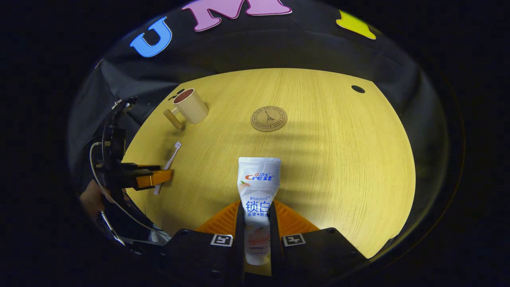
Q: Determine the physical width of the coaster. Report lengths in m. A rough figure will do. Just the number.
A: 0.09
